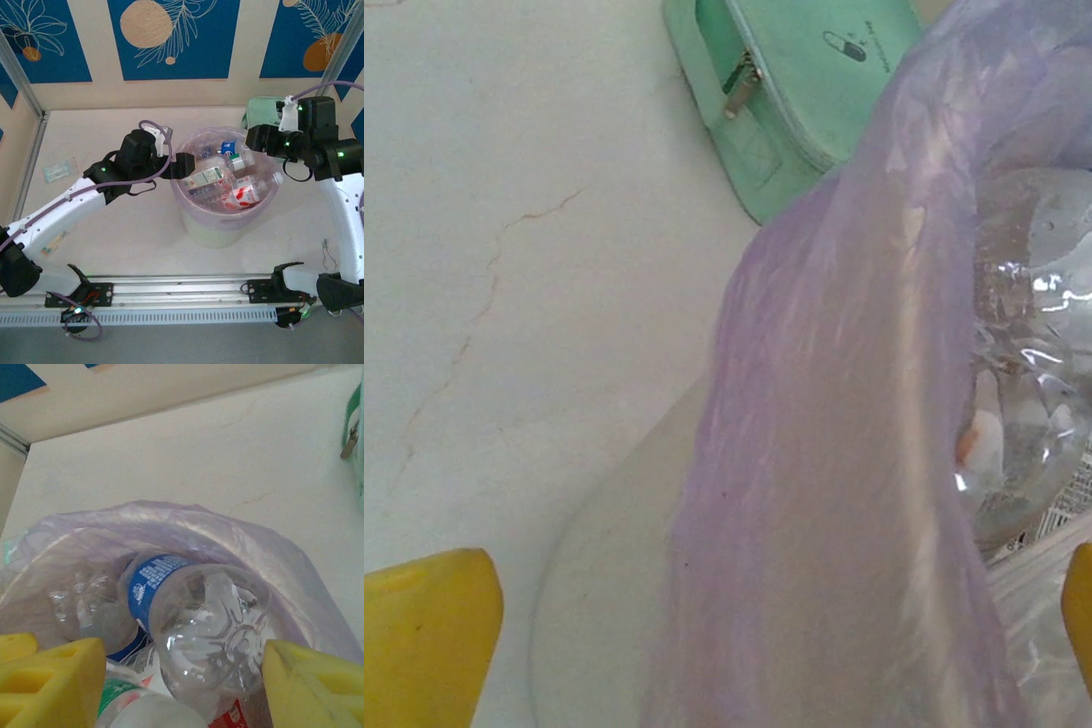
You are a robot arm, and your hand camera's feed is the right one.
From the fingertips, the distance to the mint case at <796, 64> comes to 42.7 centimetres.
